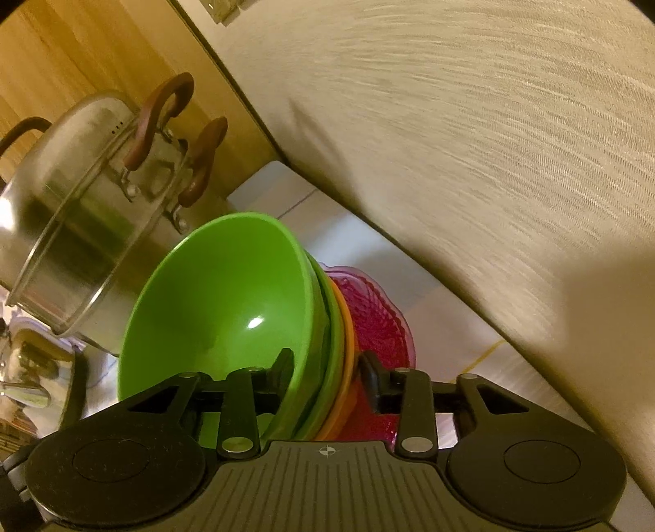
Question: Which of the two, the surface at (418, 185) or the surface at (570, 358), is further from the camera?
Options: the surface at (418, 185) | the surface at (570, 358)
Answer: the surface at (418, 185)

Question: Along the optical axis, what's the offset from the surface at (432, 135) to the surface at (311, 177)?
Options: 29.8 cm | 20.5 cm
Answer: 29.8 cm

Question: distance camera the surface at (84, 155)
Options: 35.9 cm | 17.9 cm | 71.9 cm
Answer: 17.9 cm

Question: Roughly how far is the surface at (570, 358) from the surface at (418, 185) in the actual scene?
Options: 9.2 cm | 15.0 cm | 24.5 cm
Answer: 15.0 cm

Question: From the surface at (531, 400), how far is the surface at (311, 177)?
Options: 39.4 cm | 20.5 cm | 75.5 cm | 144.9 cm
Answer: 39.4 cm

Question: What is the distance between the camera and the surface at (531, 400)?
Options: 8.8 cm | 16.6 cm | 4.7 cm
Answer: 16.6 cm

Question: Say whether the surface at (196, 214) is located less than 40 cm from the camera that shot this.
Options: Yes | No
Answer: Yes

